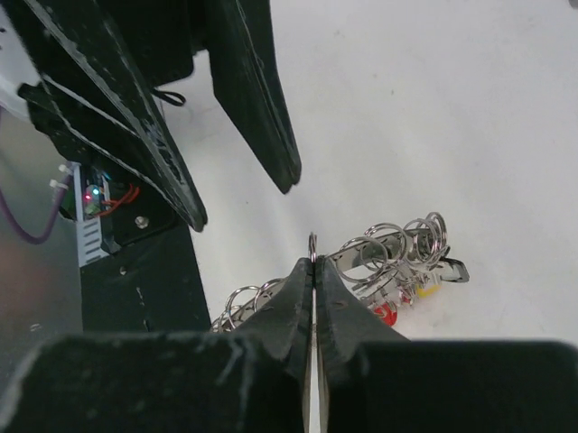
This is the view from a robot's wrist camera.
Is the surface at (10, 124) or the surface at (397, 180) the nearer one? The surface at (397, 180).
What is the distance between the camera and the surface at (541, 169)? ~14 in.
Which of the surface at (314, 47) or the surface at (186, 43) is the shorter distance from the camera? The surface at (186, 43).
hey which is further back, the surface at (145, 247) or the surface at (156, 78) The surface at (145, 247).
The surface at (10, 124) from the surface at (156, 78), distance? ~21 in.
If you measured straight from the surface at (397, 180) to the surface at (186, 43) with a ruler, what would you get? ~11 in.
